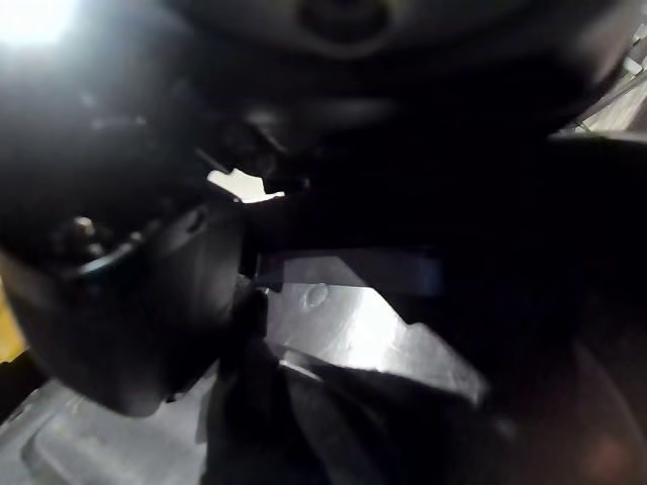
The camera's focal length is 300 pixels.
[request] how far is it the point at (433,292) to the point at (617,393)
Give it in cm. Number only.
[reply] 5.2
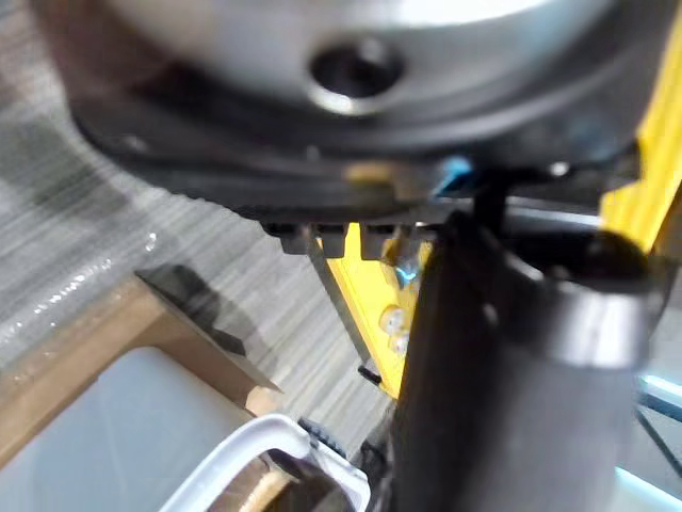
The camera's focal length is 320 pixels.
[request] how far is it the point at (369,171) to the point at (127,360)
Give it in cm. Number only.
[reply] 58.5
